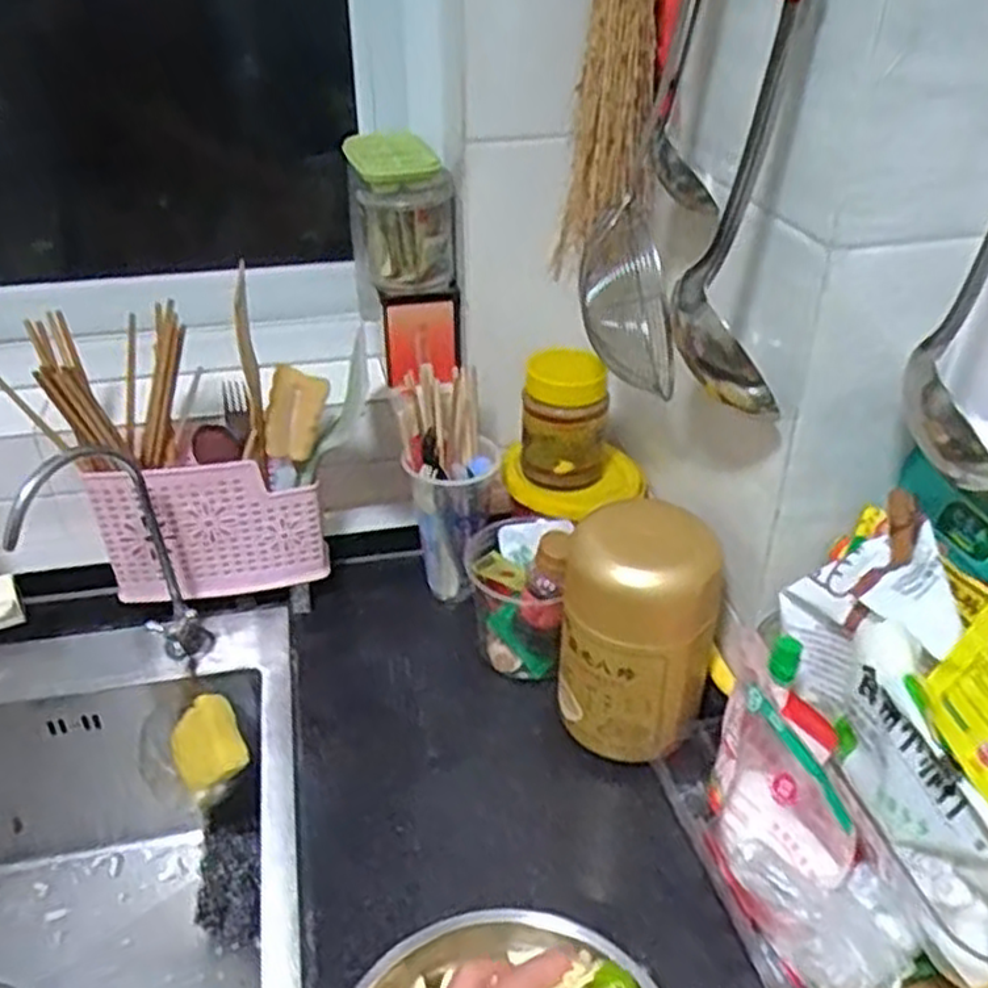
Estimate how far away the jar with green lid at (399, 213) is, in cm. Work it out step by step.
Edge pixels: (393, 130), (413, 295)
Physical size ≈ 15.1 cm
Apparent size = √((413 − 393)² + (295 − 130)²) = 166 px
Focal length ≈ 910 px
Distance from the camera = focal length × physical size / apparent size = 910 × 15.1 / 166 = 82.8 cm
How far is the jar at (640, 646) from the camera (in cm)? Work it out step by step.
Edge pixels: (657, 499), (618, 762)
Physical size ≈ 19.9 cm
Apparent size = √((657 − 618)² + (762 − 499)²) = 266 px
Distance from the camera = focal length × physical size / apparent size = 910 × 19.9 / 266 = 68.1 cm
